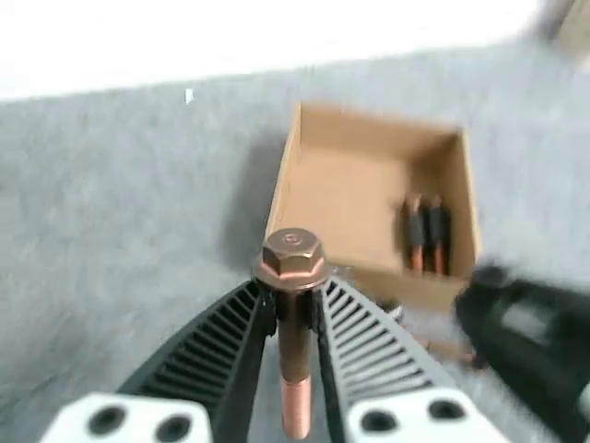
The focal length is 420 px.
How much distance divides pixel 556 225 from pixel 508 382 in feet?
0.942

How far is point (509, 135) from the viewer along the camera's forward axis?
0.457 meters

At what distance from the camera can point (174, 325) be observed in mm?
296

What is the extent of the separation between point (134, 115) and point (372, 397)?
41.5 cm

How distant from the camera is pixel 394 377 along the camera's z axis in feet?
0.278

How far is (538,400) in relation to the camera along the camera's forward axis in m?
0.142

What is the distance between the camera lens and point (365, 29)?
0.494 m

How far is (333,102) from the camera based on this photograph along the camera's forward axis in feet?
1.526

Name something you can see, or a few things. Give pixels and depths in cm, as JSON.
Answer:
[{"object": "bolt", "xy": [293, 263], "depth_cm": 11.6}]

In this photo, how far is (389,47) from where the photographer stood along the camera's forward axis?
52.3 centimetres

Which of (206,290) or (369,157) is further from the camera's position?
(369,157)

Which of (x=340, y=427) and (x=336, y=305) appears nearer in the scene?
(x=340, y=427)

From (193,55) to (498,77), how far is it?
1.226ft

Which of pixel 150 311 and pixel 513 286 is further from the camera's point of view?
pixel 150 311

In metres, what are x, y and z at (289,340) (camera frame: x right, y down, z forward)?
(-0.002, 0.038, 0.131)

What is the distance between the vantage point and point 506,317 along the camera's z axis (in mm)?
172

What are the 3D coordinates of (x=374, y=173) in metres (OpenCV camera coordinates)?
(0.077, -0.044, 0.400)

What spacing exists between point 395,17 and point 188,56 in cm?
24.6
